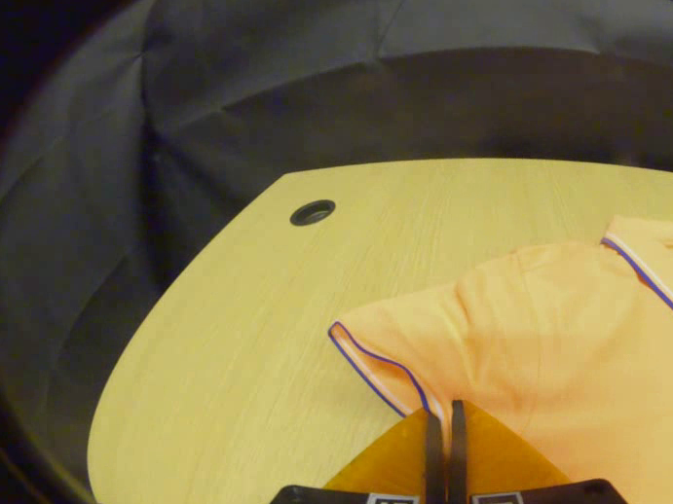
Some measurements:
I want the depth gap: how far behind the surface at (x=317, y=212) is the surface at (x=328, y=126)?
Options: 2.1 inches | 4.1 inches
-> 4.1 inches
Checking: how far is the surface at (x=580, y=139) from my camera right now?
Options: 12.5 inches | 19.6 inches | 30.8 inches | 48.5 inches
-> 12.5 inches
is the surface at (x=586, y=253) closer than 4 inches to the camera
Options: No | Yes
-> No
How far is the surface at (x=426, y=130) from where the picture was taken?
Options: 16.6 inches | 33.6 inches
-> 16.6 inches
